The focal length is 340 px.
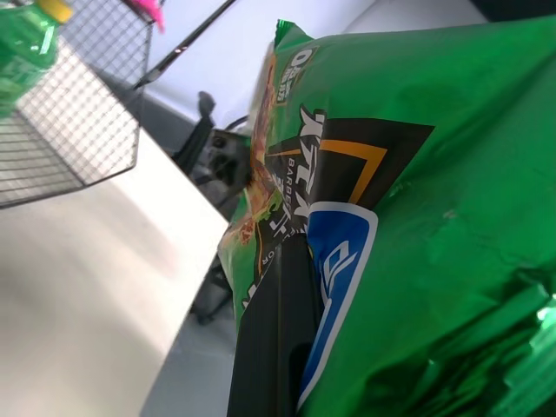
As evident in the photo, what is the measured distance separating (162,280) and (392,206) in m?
0.429

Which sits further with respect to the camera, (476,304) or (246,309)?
(246,309)

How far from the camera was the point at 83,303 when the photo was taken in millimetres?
322

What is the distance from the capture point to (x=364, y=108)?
0.072m

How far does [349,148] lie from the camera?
7.2 cm

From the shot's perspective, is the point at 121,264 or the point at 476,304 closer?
the point at 476,304

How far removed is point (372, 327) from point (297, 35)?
0.411ft

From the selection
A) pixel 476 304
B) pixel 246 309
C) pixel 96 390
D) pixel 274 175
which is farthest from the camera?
pixel 96 390

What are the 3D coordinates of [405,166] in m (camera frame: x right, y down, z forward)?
(0.024, -0.008, 0.064)

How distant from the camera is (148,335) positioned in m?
0.362

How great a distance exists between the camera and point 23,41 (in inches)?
11.98

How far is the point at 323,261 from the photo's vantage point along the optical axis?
0.072m

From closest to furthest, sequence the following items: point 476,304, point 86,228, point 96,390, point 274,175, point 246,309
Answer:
point 476,304, point 246,309, point 274,175, point 96,390, point 86,228

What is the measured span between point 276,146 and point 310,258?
5.9cm

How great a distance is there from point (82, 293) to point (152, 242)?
16.2 cm

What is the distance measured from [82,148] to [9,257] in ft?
0.814

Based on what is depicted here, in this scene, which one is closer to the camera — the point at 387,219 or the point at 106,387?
the point at 387,219

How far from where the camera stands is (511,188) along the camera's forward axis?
0.181 feet

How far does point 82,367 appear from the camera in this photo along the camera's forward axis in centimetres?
28.0

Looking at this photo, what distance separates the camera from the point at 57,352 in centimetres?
27.2

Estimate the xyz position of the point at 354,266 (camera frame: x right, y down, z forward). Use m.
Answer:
(0.014, 0.010, 0.064)

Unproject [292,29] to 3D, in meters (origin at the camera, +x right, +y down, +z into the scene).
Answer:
(0.006, -0.082, 0.153)
